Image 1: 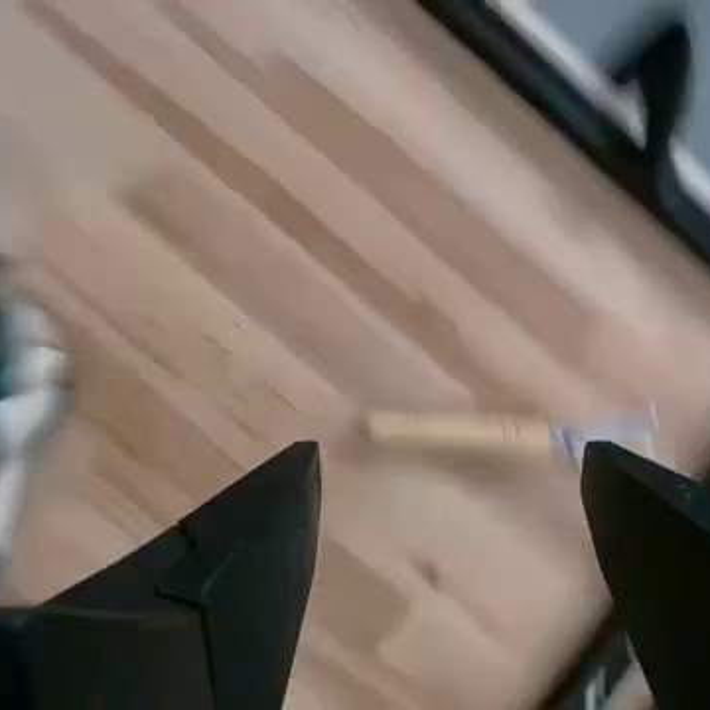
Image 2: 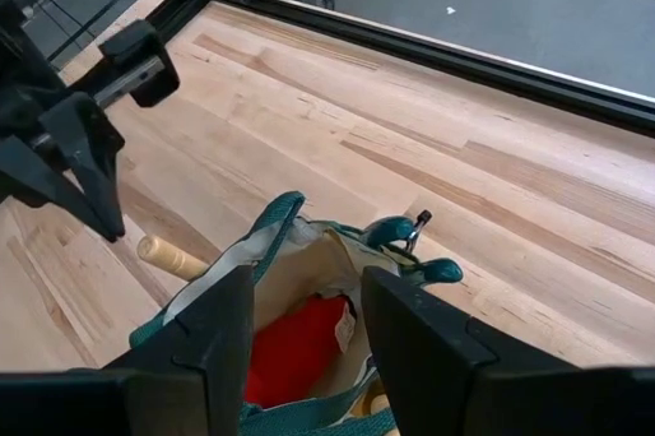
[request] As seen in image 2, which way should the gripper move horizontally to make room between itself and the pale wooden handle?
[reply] right
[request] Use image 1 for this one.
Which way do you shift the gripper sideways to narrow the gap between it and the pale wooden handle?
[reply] right
